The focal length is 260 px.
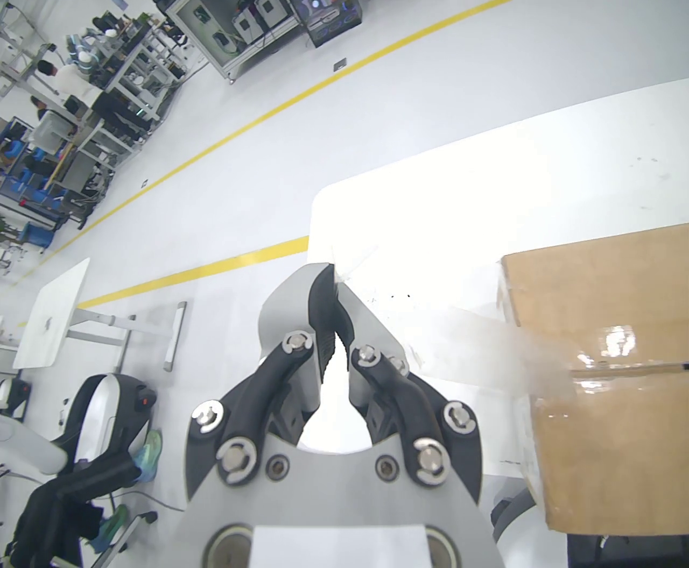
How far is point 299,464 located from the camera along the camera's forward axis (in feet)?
0.211

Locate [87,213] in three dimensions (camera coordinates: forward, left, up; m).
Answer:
(3.909, 4.009, 1.192)

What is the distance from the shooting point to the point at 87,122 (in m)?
3.377

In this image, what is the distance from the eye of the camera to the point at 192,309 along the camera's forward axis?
5.742 ft

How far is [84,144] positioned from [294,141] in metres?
3.871

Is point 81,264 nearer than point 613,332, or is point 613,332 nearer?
point 613,332

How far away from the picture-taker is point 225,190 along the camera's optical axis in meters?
2.095

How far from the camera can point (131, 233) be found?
2.750 meters

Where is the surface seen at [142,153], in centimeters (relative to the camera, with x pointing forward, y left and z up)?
(358.0, 280.7, 194.5)

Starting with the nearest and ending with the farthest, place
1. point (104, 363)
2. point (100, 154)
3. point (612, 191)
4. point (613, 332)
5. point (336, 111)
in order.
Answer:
1. point (613, 332)
2. point (612, 191)
3. point (336, 111)
4. point (104, 363)
5. point (100, 154)

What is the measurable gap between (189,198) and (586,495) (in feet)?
9.405

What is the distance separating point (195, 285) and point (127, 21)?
16.587ft

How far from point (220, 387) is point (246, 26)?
11.022 feet

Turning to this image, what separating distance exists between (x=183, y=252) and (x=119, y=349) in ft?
3.120

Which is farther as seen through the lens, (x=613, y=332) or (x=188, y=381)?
(x=188, y=381)

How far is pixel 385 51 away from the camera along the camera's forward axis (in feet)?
5.800

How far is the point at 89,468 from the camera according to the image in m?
1.182

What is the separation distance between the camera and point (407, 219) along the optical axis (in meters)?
0.518

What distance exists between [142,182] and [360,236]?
379.4 centimetres

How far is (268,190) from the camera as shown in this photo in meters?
1.813

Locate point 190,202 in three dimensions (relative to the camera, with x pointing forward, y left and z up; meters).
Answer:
(2.315, 1.326, 0.775)

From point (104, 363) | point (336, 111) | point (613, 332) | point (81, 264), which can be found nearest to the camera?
point (613, 332)

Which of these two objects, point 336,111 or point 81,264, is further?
point 336,111
